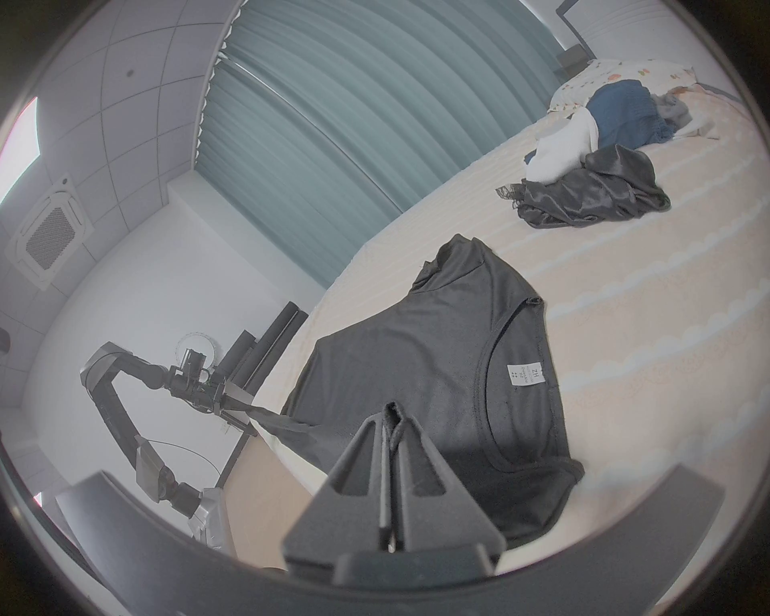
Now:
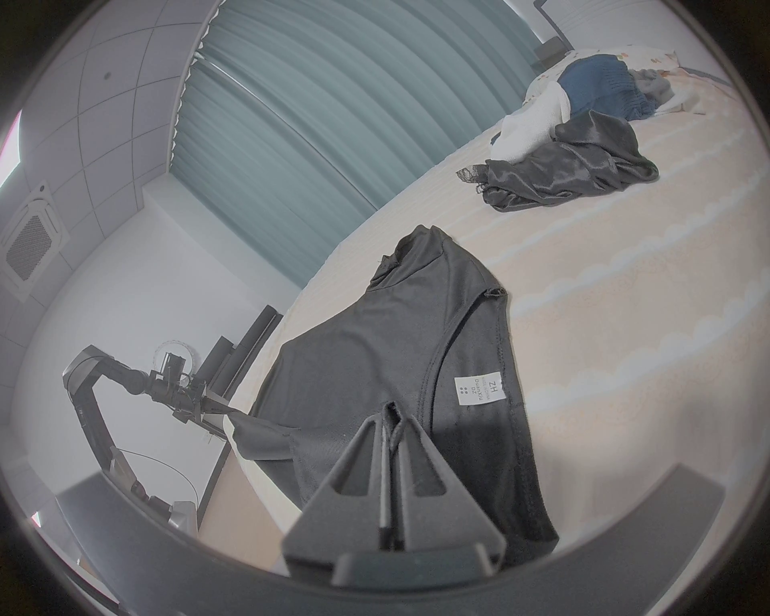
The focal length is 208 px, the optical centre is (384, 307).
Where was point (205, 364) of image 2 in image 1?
[227, 357]
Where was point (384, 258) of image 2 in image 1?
[426, 263]
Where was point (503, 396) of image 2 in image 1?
[543, 380]
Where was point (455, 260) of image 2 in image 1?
[498, 271]
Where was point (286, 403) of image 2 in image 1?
[331, 394]
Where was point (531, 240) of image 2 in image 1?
[562, 257]
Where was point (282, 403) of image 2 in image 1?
[326, 394]
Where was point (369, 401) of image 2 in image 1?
[426, 390]
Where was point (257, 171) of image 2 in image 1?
[283, 171]
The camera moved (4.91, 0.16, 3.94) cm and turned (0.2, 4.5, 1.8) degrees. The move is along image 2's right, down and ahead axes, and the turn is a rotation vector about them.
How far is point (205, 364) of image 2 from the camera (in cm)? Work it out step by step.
In image 1: (227, 357)
Lens distortion: too large to triangulate
Depth by eye ≈ 174.5 cm
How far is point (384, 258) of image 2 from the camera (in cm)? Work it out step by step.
In image 1: (426, 263)
Lens distortion: small
With the camera's turn undone = (426, 263) rotated by (-0.2, -4.5, -1.8) degrees = (408, 263)
Shift in x = 408 − 384 = 24 px
Pixels from centre = 408 − 384 = 24 px
Depth = (focal length × move right − pixels from centre × move ahead) ÷ shift = (208 × 4.91 − 24 × 3.94) ÷ 24 = (1021.28 − 94.56) ÷ 24 = 926.72 ÷ 24 = 38.6 cm
